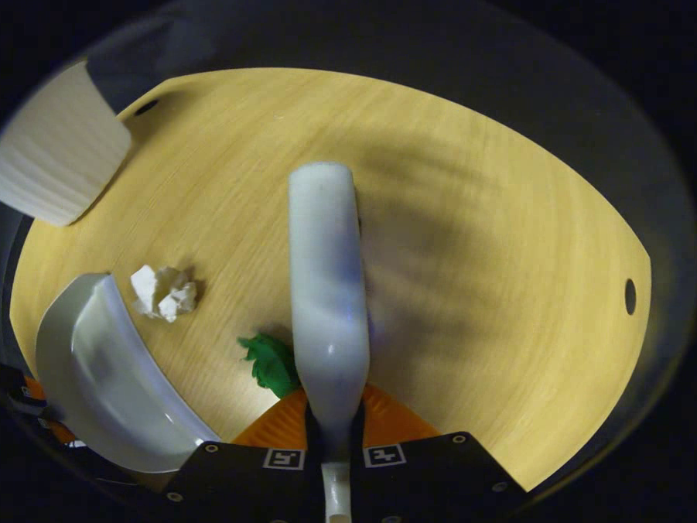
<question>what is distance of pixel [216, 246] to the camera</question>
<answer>Approximately 0.172 meters.</answer>
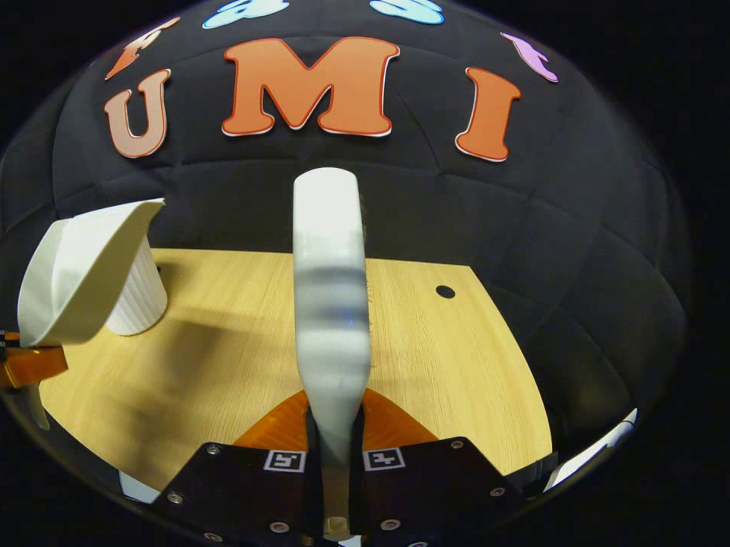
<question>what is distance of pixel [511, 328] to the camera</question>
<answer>Approximately 0.668 meters.</answer>
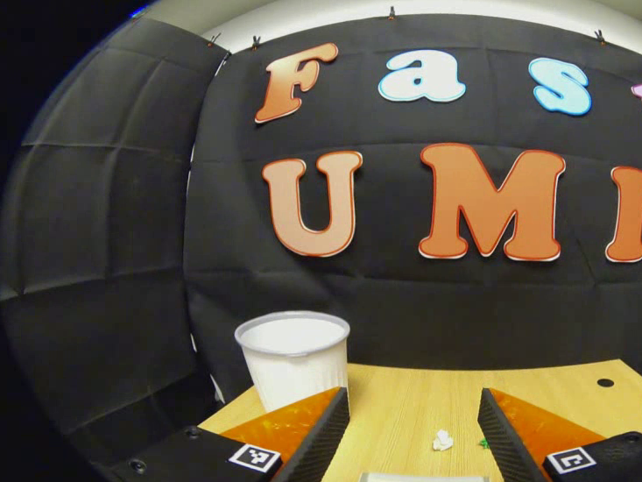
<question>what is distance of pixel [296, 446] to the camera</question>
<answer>Approximately 0.079 meters.</answer>
